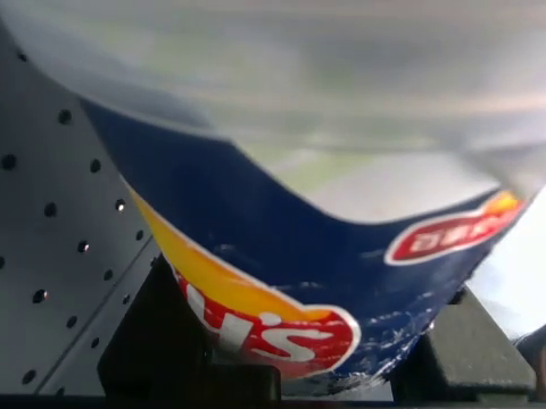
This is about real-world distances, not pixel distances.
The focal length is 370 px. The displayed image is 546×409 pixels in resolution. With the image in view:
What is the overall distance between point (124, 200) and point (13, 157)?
2.20 inches

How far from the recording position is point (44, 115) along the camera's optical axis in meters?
0.117

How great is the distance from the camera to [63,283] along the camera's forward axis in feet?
0.470

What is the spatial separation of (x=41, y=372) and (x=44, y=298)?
1.34 inches

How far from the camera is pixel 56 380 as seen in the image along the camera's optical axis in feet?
0.509

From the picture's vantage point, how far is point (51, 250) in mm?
134

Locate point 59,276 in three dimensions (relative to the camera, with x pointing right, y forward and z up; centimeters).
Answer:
(-8.3, 14.1, -2.8)

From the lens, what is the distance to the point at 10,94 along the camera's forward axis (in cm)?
10.6

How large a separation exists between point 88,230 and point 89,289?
2.9 centimetres

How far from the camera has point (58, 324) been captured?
147 millimetres

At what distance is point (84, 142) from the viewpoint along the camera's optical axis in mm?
135

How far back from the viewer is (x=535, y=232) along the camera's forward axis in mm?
264

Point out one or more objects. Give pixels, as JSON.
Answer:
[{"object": "can", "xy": [286, 261]}]

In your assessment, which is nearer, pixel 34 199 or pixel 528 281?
pixel 34 199

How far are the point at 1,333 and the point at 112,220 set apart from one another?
2.23 inches

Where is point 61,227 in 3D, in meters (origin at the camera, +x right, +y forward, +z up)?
(-0.078, 0.136, -0.009)
